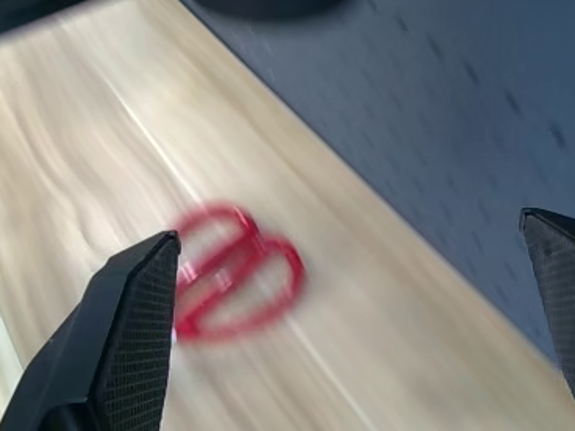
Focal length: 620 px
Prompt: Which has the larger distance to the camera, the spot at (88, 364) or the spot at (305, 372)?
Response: the spot at (305, 372)

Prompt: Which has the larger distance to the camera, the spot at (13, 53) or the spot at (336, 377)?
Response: the spot at (13, 53)

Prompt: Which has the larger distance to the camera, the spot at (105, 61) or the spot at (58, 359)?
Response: the spot at (105, 61)

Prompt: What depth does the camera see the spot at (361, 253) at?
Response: 14.8in

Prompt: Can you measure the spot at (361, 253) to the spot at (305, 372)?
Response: 3.3in

